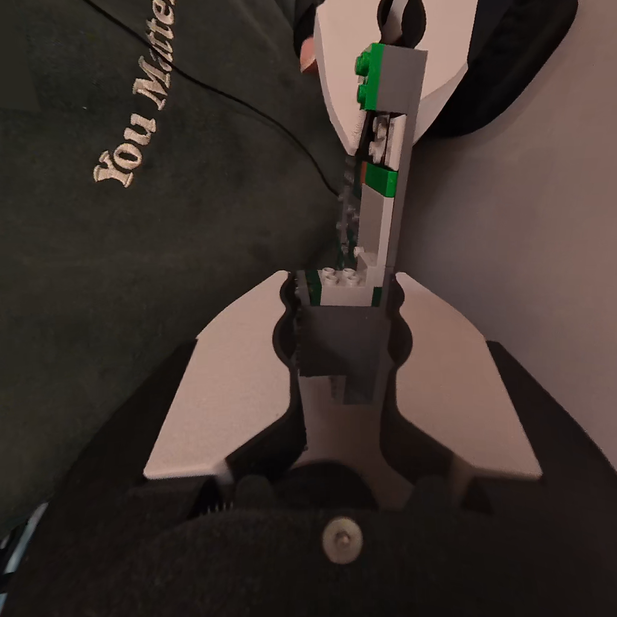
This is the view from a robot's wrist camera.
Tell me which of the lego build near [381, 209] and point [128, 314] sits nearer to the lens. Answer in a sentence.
The lego build near [381, 209] is in front.
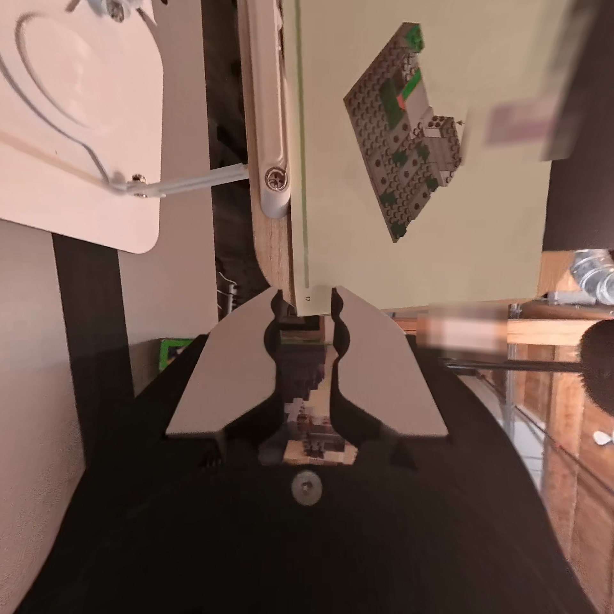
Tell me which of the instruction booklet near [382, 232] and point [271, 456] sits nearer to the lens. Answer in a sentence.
The instruction booklet near [382, 232] is in front.
